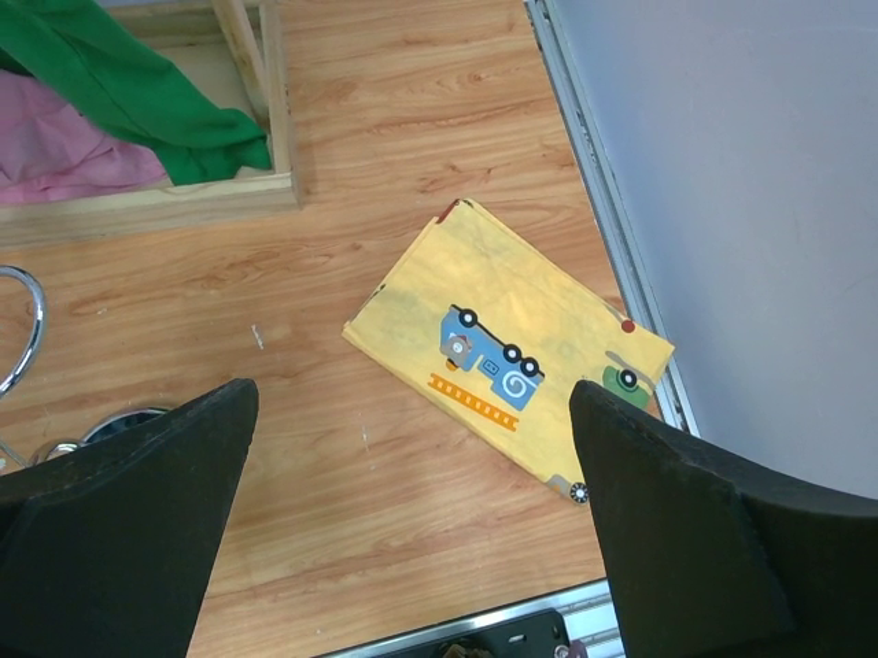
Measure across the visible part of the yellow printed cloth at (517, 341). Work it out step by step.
Physical span ≈ 18.9 cm
Opposite edges: (461, 419), (567, 274)
Span in pixels = √((567 − 461)² + (419 − 274)²) = 180 px
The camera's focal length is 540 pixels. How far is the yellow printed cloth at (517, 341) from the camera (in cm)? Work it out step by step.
Distance from the camera = focal length × physical span / span in pixels = 540 × 18.9 / 180 = 56.7 cm
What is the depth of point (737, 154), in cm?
44.1
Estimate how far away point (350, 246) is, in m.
0.559
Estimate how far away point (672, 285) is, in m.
0.571
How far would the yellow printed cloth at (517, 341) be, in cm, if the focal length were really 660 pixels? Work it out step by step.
Distance from the camera = focal length × physical span / span in pixels = 660 × 18.9 / 180 = 69.3 cm
